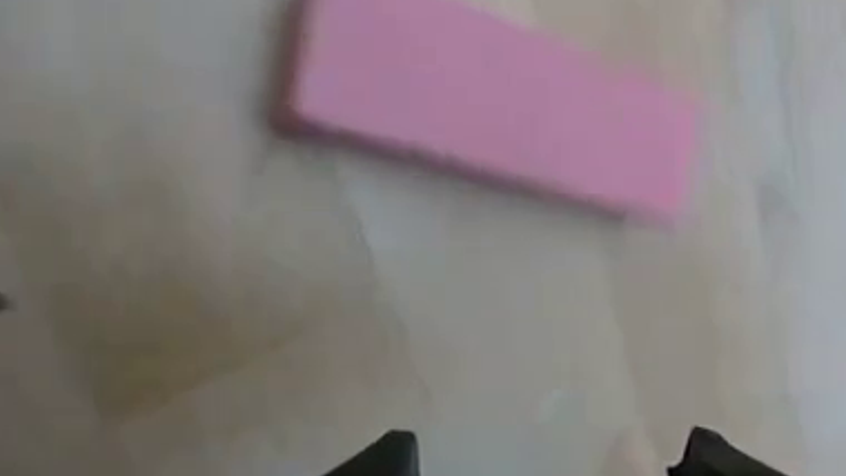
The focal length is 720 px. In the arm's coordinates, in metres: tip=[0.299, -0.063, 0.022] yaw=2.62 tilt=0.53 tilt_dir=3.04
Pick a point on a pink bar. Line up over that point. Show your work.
Pink bar: at (481, 116)
Going straight down, the gripper lands at: (464, 408)
Gap right in the picture ≈ 0.001 m
Gap up in the picture ≈ 0.052 m
Picture right, in the arm's axes = (cos(yaw), sin(yaw)) = (cos(2.62), sin(2.62)) = (-0.867, 0.498)
Picture up, in the arm's axes = (-sin(yaw), cos(yaw)) = (-0.498, -0.867)
Move = gap right × picture right + gap up × picture up = 0.001 × (-0.867, 0.498) + 0.052 × (-0.498, -0.867) = (-0.027, -0.045) m
New position = tip + move = (0.299, -0.063) + (-0.027, -0.045) = (0.272, -0.108) m
Length of the move = √((-0.027)² + (-0.045)²) = 0.052 m
Already lined up (within 0.02 m)? 0.052 ≥ 0.02, so no
